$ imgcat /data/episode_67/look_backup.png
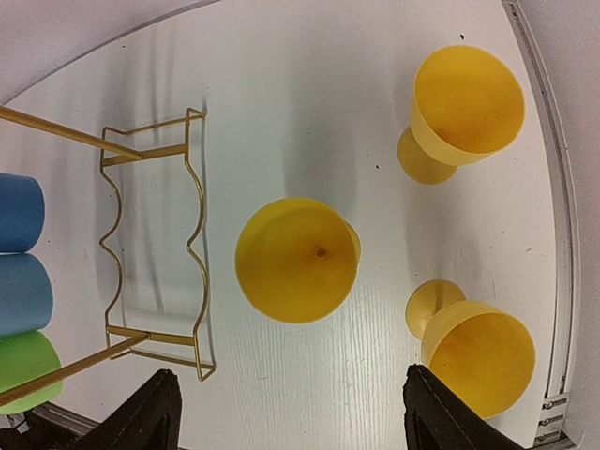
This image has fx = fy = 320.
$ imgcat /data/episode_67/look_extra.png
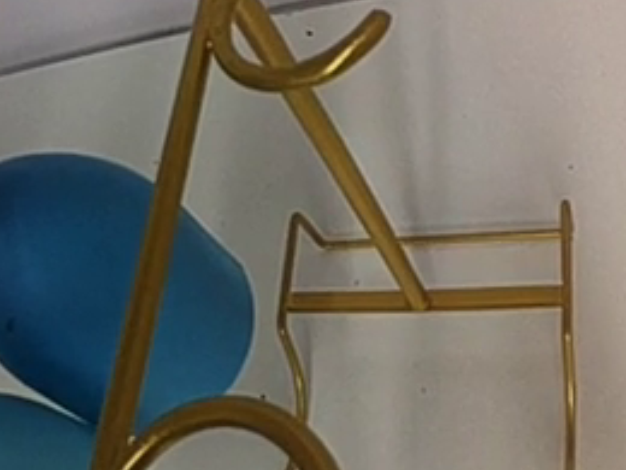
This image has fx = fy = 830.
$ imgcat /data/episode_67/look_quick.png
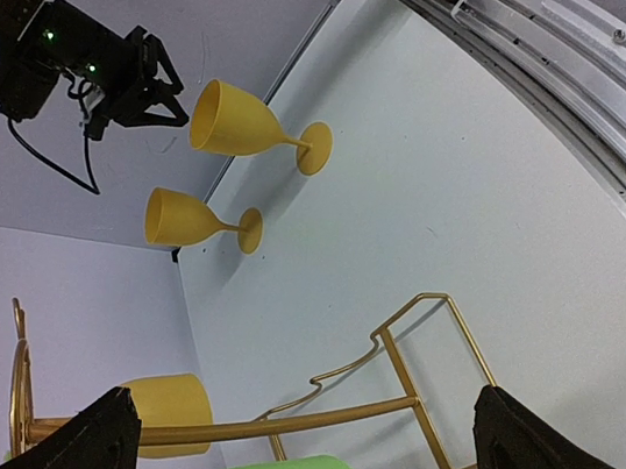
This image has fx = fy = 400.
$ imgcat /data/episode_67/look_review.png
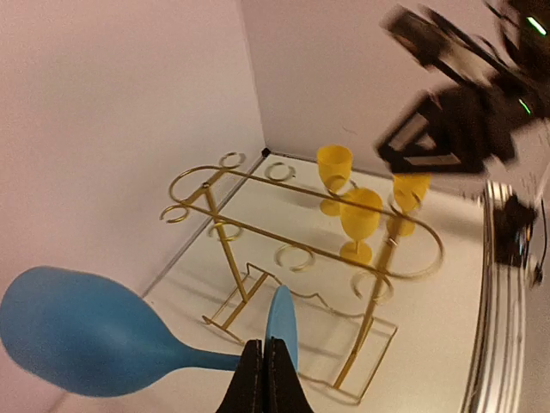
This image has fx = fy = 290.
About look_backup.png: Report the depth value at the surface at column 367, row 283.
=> 358 millimeters.
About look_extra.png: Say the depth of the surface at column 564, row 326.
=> 423 millimeters.
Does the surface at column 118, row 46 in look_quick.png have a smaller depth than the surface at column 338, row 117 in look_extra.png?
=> Yep.
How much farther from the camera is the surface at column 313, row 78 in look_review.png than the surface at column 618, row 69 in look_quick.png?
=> 544 millimeters.
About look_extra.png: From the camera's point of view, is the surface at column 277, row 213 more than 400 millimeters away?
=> Yep.
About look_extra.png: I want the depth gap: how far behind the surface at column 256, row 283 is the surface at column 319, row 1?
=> 100 millimeters.
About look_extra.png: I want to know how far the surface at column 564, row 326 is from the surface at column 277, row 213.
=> 195 millimeters.
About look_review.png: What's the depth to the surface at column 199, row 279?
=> 671 millimeters.
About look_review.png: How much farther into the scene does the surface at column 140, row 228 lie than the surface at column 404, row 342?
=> 150 millimeters.
